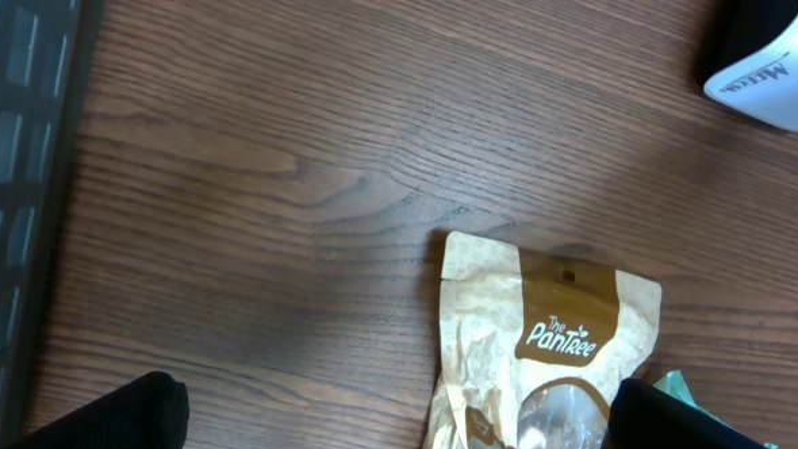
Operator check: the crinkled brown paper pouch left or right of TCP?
Right.
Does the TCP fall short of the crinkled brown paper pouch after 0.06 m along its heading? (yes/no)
Yes.
